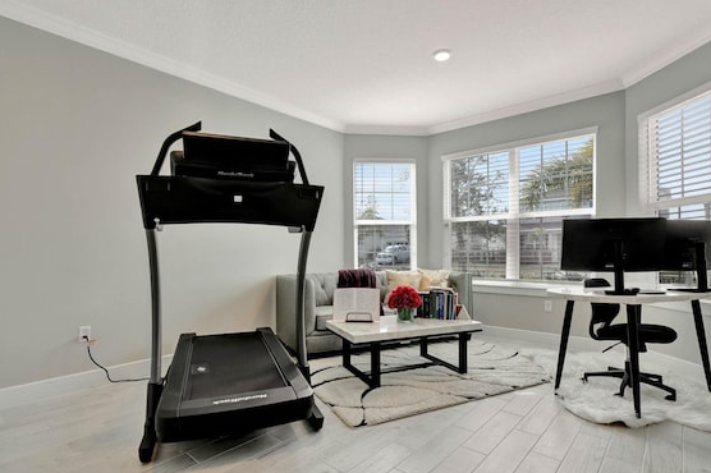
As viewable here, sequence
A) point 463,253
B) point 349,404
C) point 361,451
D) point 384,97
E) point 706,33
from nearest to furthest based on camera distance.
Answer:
point 361,451 < point 349,404 < point 706,33 < point 384,97 < point 463,253

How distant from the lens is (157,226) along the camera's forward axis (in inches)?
78.9

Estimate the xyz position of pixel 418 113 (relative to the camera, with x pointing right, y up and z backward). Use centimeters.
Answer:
(77, 150, -468)

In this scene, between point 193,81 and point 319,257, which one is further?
point 319,257

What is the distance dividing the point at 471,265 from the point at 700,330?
2448 mm

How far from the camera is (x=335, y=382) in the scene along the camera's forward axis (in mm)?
2848

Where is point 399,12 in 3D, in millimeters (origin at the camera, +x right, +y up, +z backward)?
(308, 1560, -2692)

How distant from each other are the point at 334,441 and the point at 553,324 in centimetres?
305

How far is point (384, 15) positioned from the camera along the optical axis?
2.73 meters

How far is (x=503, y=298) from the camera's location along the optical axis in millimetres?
4442

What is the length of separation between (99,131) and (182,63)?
0.95 m

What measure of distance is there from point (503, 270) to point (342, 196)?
2.22 m

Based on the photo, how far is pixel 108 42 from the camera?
118 inches

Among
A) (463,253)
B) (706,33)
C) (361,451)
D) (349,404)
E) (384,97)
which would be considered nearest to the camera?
(361,451)

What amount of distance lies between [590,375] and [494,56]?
2.67m

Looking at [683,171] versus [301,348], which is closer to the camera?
[301,348]

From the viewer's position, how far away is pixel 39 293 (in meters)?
2.64

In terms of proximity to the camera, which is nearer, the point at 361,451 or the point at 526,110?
the point at 361,451

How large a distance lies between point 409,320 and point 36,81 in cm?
321

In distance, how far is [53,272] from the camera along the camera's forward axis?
271 centimetres

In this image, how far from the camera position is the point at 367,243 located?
16.7 ft

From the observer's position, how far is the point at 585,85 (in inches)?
154

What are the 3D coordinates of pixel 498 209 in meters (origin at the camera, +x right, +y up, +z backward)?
(1.75, 0.33, -4.67)
